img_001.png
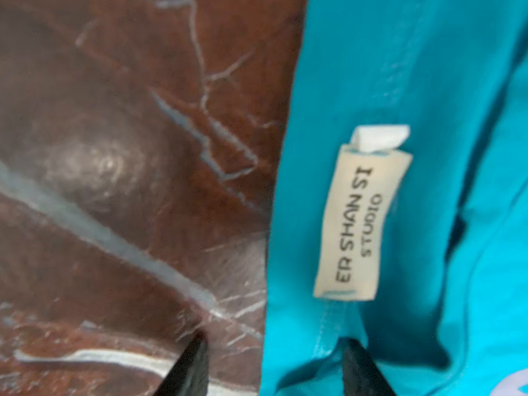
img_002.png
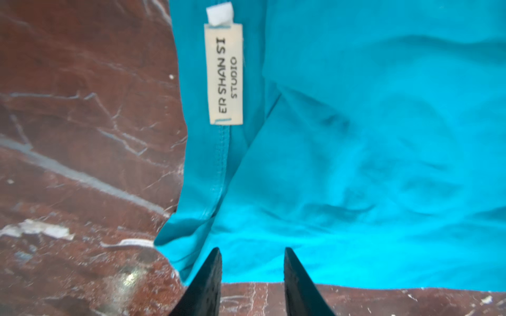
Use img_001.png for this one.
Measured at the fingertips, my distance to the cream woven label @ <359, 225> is 5.0 centimeters.
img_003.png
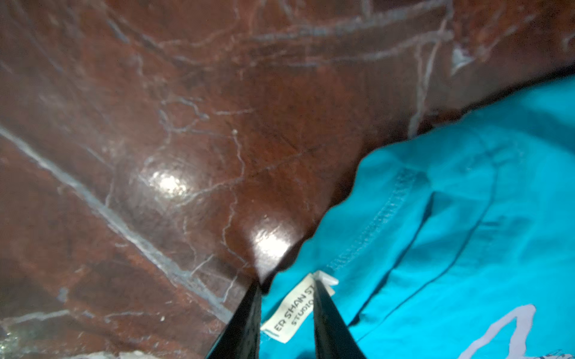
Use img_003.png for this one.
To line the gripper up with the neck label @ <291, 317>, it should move 0.3 centimeters to the right and 1.5 centimeters down.
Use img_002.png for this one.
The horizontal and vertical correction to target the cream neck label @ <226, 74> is 1.0 centimeters to the left and 8.3 centimeters up.
